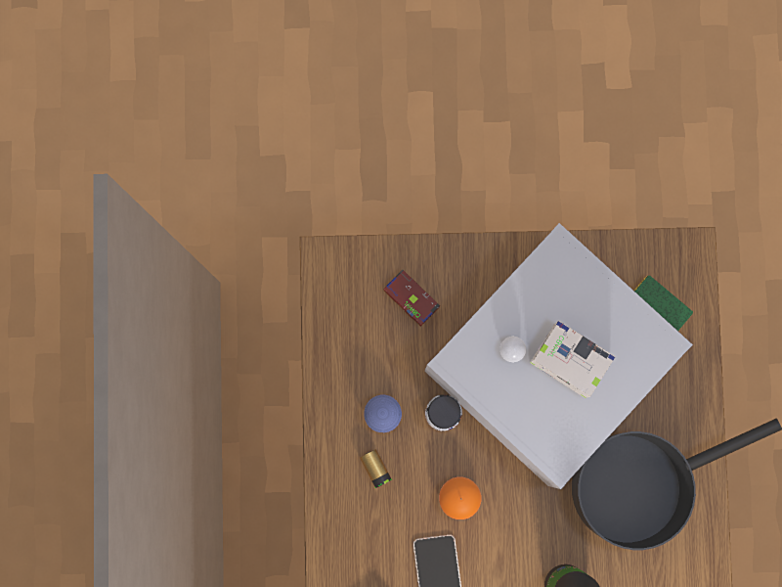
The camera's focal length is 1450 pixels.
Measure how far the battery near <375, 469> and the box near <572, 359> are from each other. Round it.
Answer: 0.4 m
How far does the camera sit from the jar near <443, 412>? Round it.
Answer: 2.5 m
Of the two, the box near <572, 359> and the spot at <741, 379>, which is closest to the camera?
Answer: the box near <572, 359>
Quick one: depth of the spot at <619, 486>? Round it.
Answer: 2.6 m
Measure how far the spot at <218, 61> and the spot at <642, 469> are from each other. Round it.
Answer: 1.5 m
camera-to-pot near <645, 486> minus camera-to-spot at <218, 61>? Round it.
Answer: -0.9 m
